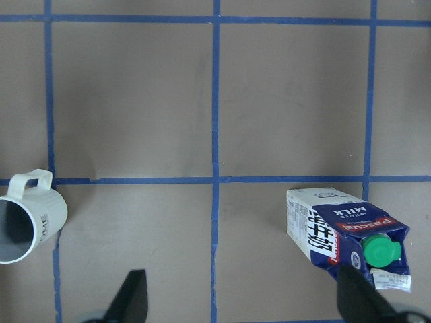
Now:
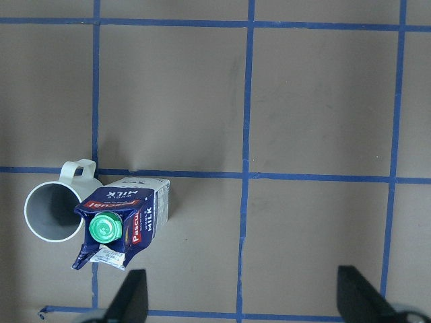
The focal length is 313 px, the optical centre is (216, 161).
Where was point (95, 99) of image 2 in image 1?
[49, 102]
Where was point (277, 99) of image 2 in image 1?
[246, 99]
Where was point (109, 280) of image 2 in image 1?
[73, 297]
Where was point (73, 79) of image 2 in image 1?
[23, 81]
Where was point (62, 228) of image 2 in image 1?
[16, 246]
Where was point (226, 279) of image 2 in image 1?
[199, 289]
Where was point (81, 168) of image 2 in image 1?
[35, 179]
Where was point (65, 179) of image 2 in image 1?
[15, 193]
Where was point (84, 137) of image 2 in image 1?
[39, 145]
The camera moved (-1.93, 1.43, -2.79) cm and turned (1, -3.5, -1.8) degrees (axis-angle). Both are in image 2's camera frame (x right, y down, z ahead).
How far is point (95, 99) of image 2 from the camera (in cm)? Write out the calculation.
Same point in image 1: (49, 102)
Lens distortion: small
Without the rotation = (49, 102) rotated by (-1, 3.5, 1.8) degrees = (75, 105)
Disparity in x = 75 - 95 = -20 px
Pixels from centre = 75 - 216 = -141 px
Depth = (focal length * move right - pixels from centre * move ahead) / disparity = (313 * (-1.93) - (-141) * (-2.79)) / (-20) = (-604.09 - 393.39) / (-20) = -997.48 / (-20) = 49.9 cm
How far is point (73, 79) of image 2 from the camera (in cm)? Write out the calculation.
Same point in image 1: (23, 81)
Lens distortion: small
Without the rotation = (23, 81) rotated by (-1, 3.5, 1.8) degrees = (52, 84)
Disparity in x = 52 - 73 = -21 px
Pixels from centre = 52 - 216 = -164 px
Depth = (focal length * move right - pixels from centre * move ahead) / disparity = (313 * (-1.93) - (-164) * (-2.79)) / (-21) = (-604.09 - 457.56) / (-21) = -1061.65 / (-21) = 50.6 cm
